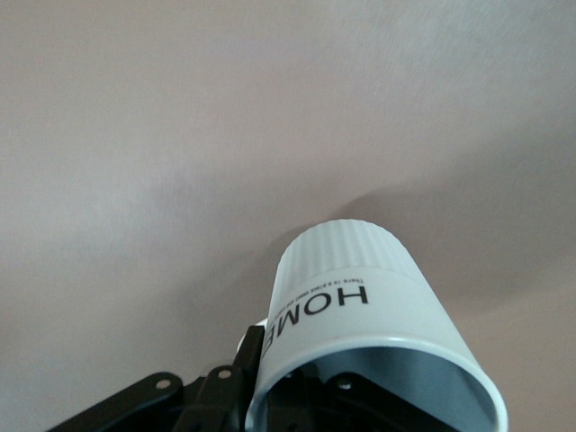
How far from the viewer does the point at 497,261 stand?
21.7cm

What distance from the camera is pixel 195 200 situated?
0.234 metres

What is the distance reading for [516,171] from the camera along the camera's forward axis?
0.200 metres

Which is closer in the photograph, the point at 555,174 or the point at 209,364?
the point at 555,174

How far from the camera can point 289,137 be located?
0.705ft

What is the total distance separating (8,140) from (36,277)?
0.105 m

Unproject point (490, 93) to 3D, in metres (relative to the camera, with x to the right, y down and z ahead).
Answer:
(0.111, -0.069, 0.191)

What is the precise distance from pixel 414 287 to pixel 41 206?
26.1 cm

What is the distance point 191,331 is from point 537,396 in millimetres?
249

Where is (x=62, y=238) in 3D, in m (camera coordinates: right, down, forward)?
(-0.170, 0.016, 0.258)

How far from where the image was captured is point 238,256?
0.240 metres

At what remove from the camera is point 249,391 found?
119mm

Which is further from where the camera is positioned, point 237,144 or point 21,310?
point 21,310

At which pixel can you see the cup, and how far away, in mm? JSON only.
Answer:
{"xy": [361, 315], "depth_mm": 109}

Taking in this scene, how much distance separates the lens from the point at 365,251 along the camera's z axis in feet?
0.487

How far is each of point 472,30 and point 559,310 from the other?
0.588ft

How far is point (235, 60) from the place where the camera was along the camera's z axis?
0.207 m
